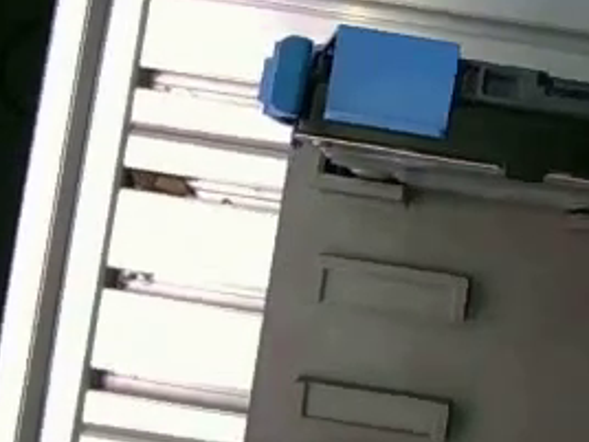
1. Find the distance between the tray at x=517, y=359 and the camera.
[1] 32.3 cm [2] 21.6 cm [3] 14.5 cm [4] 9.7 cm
[1] 32.3 cm
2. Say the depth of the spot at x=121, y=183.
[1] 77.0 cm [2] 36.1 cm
[2] 36.1 cm
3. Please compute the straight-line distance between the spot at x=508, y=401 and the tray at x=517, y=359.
1.6 cm
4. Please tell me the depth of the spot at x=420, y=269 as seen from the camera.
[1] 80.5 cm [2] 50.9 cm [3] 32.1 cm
[3] 32.1 cm
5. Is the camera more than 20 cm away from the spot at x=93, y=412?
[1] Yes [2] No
[1] Yes
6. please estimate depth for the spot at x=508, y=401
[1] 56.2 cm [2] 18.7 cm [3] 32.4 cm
[3] 32.4 cm
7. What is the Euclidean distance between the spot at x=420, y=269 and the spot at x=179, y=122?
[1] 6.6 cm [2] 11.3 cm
[2] 11.3 cm
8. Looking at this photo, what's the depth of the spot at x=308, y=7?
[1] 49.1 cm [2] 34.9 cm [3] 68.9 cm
[2] 34.9 cm
